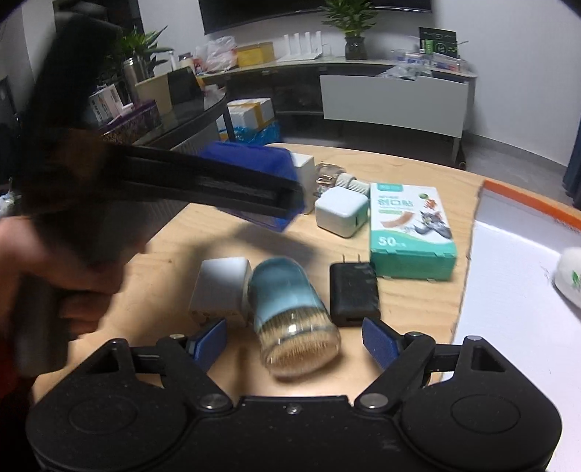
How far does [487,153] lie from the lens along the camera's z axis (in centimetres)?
114.8

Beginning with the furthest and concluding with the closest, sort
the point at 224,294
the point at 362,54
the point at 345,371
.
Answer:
the point at 362,54, the point at 224,294, the point at 345,371

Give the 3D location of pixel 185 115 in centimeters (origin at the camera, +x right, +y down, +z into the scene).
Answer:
(-22.4, -26.1, 51.7)

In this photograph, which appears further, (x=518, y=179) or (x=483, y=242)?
(x=518, y=179)

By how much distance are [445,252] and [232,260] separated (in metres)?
0.16

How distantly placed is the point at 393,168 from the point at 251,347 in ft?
0.93

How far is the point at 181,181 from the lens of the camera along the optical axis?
10.3 cm

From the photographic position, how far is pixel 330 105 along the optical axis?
3.461 feet

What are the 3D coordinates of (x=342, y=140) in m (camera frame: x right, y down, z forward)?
(0.264, -0.494, 1.337)

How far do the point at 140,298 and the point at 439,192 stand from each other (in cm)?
33.7

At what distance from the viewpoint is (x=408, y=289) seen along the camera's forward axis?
0.634ft

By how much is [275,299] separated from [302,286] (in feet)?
0.06

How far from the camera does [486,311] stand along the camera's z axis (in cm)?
16.0

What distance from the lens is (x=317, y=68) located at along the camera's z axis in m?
1.11

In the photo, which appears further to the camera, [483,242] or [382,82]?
[382,82]

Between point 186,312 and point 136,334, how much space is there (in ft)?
0.16

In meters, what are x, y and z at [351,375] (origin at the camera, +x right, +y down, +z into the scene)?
(0.038, 0.085, 0.150)

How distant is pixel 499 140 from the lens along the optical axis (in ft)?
3.70

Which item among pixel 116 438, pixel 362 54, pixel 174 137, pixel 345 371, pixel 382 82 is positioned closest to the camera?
pixel 116 438

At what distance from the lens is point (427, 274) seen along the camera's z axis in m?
0.19

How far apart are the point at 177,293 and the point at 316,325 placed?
0.14 metres

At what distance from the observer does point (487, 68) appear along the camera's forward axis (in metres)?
0.92

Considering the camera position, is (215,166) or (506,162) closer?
(215,166)
